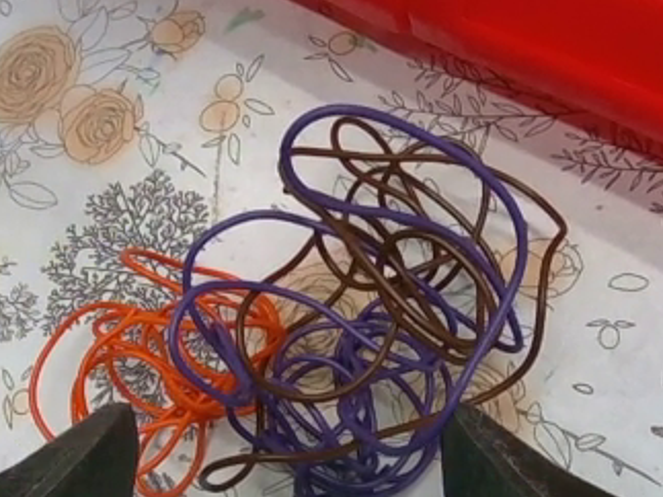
<question>The orange coil at 122,362 is how far from the camera?</question>
<answer>The z-distance from the camera to the orange coil at 122,362 is 22.0 centimeters.</answer>
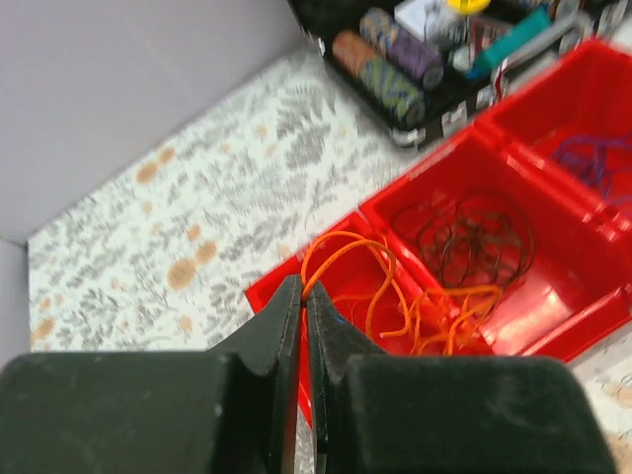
<question>The dark brown coil at 475,238 is how far from the camera?</question>
<answer>The z-distance from the camera to the dark brown coil at 475,238 is 35.0 centimeters.</answer>
